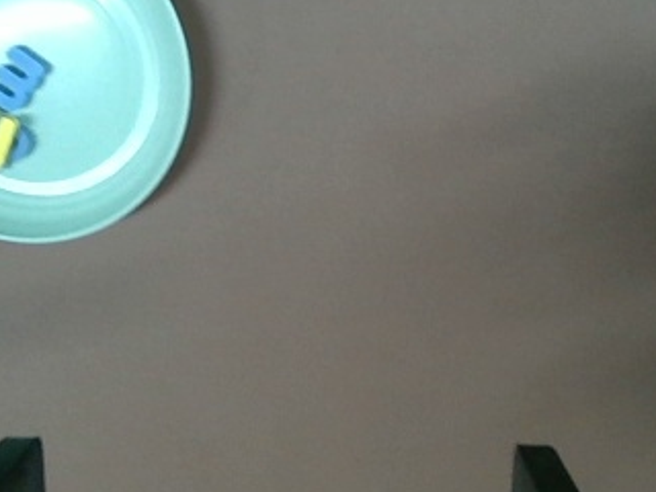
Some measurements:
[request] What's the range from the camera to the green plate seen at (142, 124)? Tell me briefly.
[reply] The green plate seen at (142, 124) lies at roughly 46.7 centimeters from the camera.
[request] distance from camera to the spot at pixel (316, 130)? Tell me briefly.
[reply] Seen from the camera, the spot at pixel (316, 130) lies at a depth of 47.7 centimeters.
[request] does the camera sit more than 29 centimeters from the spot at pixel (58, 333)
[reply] yes
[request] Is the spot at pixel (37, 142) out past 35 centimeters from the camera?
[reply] yes
